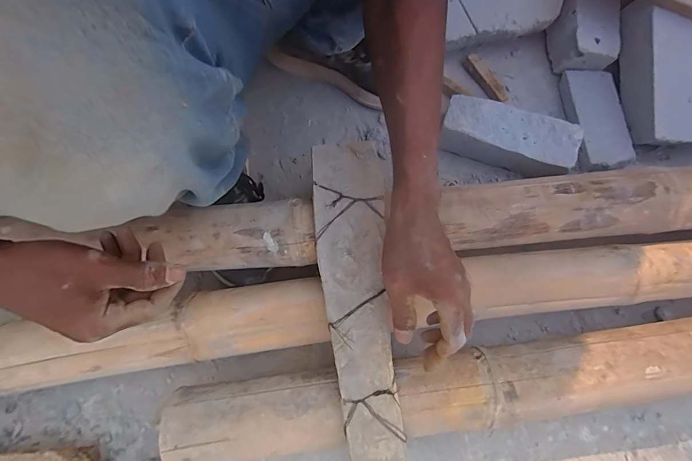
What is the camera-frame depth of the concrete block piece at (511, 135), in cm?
56.3
